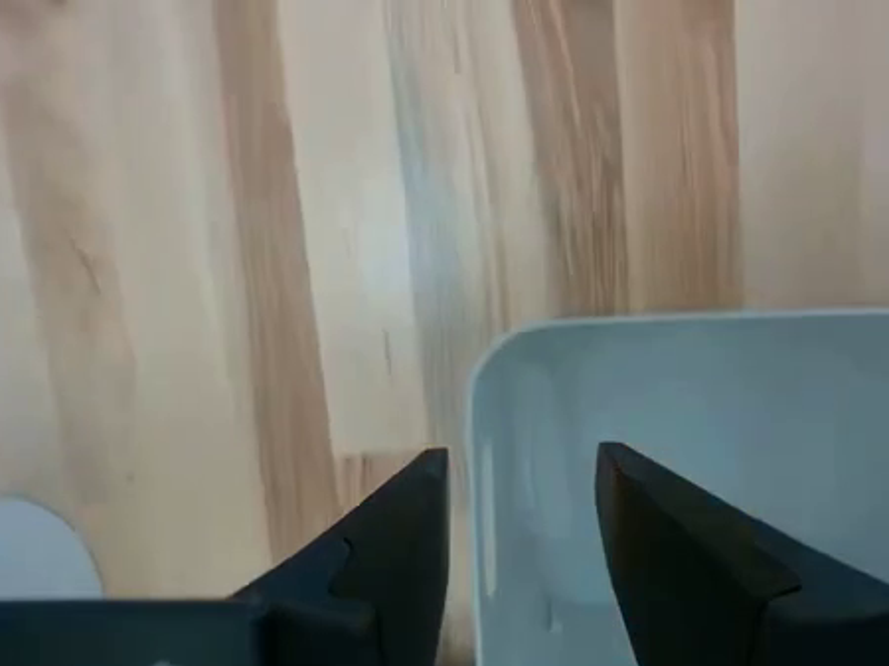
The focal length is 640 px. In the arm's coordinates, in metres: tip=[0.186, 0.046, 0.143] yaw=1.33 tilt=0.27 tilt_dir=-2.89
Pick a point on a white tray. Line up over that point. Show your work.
White tray: at (882, 425)
Going straight down, the gripper lands at: (537, 366)
Error right in the image ~ 0.136 m
Error up in the image ~ -0.022 m
Image right, in the arm's axes = (cos(yaw), sin(yaw)) = (cos(1.33), sin(1.33)) = (0.238, 0.971)
Image up, in the arm's axes = (-sin(yaw), cos(yaw)) = (-0.971, 0.238)
Move = error right * image right + error up * image up = 0.136 * (0.238, 0.971) + (-0.022) * (-0.971, 0.238) = (0.054, 0.127) m
Target = tip + move = (0.186, 0.046) + (0.054, 0.127) = (0.240, 0.173) m
Distance to move = sqrt(0.054**2 + 0.127**2) = 0.138 m
Lined up to begin with (within 0.02 m)? 0.138 >= 0.02, so no
